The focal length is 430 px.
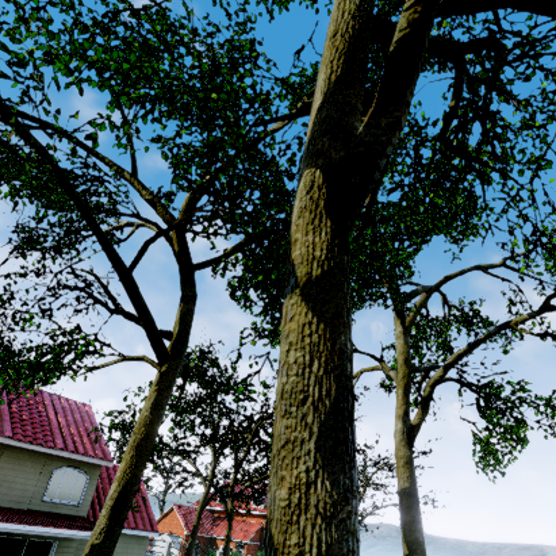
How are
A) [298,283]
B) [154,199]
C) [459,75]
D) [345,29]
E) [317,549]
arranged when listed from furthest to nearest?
[154,199]
[459,75]
[345,29]
[298,283]
[317,549]

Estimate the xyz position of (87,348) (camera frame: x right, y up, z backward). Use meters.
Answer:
(-5.96, -2.23, -13.72)

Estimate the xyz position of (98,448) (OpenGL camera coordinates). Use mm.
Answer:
(-9648, -9208, -23387)

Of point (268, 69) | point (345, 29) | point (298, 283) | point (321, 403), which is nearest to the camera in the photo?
point (321, 403)

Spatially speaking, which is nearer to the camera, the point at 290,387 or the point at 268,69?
the point at 290,387

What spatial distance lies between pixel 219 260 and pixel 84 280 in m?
4.24

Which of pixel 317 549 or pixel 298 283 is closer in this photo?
pixel 317 549

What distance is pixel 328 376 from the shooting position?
4012 mm

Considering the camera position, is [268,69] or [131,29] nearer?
[268,69]

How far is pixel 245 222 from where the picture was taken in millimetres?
11509

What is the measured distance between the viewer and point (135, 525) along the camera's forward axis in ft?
81.3

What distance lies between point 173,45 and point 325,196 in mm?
9396

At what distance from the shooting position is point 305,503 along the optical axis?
3566 millimetres

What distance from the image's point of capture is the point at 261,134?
9.55 m

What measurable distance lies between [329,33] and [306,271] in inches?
150

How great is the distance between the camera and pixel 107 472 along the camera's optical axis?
27.0 m

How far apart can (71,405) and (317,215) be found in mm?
26091

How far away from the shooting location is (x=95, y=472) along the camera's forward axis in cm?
2290

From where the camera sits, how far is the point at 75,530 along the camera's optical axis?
18.5m

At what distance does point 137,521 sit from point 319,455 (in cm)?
2611

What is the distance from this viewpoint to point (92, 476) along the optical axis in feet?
74.6

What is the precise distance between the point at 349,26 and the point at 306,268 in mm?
3689

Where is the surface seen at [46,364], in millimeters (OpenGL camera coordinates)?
(-7712, -2918, -14656)
